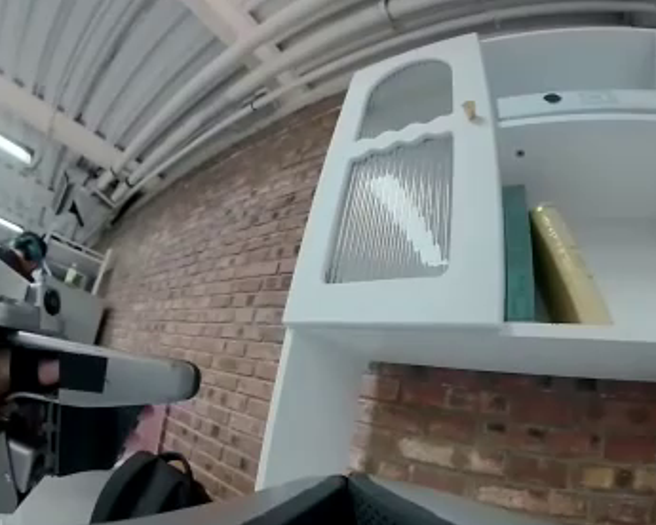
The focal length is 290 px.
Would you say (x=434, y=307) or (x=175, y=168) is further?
(x=175, y=168)

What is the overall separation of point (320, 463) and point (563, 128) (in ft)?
2.286

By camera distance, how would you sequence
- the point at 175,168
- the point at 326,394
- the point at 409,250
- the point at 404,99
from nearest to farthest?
the point at 409,250, the point at 326,394, the point at 404,99, the point at 175,168

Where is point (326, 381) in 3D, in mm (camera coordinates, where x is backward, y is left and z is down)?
(-490, 5, 215)

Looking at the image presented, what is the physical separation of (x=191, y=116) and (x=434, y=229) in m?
2.051

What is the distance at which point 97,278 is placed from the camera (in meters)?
2.558

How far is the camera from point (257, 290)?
1056 millimetres

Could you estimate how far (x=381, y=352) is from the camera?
54.1cm

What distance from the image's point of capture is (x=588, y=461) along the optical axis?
32.7 cm

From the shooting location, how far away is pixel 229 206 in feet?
4.901

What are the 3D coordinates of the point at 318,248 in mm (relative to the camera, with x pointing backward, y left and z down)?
(-458, 15, -23)

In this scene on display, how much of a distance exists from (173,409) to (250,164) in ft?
4.253

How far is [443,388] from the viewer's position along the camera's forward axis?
1.806 feet

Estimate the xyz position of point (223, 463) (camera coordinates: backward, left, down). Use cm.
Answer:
(-78.9, 36.9, 65.8)

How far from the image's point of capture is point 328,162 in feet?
1.825

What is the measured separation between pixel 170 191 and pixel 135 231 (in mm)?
587

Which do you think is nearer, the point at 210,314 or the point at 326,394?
the point at 326,394

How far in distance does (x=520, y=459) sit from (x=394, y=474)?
0.273m

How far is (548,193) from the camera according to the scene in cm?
45.9

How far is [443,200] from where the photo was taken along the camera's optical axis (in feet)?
1.222

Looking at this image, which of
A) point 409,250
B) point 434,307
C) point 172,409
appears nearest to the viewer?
point 434,307

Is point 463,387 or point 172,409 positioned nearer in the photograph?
point 463,387

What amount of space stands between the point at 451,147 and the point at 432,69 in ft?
0.989
